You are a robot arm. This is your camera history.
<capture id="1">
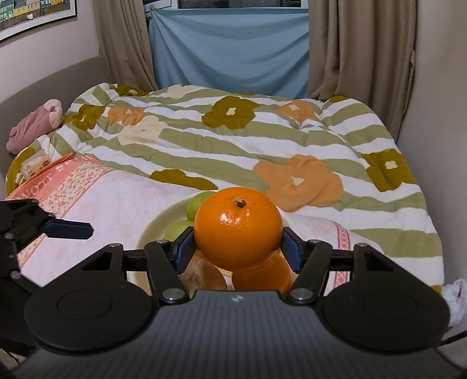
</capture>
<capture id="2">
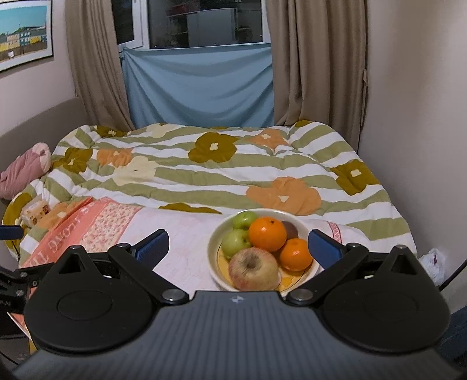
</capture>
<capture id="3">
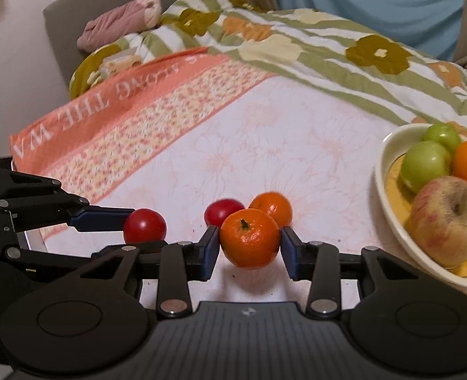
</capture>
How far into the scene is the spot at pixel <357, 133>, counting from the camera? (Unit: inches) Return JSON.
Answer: {"result_in": 11.0}
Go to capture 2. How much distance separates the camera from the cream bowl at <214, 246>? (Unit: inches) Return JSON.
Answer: {"result_in": 15.0}
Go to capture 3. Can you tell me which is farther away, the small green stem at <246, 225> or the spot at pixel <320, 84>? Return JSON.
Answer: {"result": "spot at pixel <320, 84>"}
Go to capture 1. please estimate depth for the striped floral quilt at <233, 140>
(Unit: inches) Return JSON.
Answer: {"result_in": 31.6}
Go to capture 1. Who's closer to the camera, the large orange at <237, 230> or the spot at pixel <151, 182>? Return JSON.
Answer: {"result": "large orange at <237, 230>"}
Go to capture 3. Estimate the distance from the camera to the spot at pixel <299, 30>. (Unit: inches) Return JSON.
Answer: {"result_in": 36.5}
